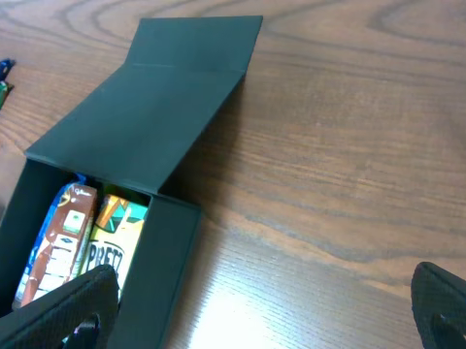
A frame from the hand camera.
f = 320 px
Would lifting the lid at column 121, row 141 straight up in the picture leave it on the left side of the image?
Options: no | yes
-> yes
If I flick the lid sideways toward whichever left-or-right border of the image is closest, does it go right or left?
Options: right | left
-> left
